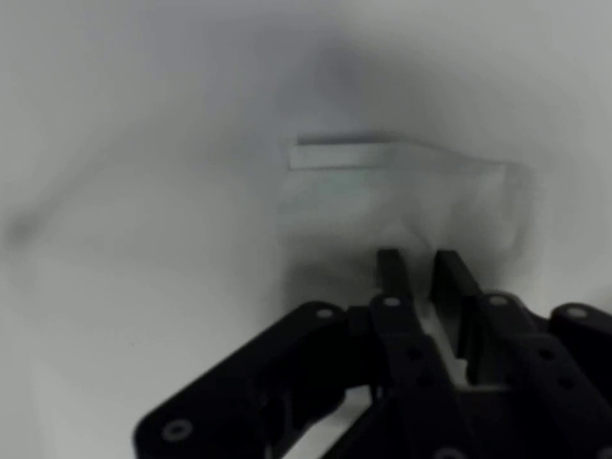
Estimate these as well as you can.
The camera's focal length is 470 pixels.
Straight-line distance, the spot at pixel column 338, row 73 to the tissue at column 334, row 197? 4.8 centimeters
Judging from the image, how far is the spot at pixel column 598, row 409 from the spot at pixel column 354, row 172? 11.7 centimeters
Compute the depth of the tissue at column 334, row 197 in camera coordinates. 17.7 centimeters
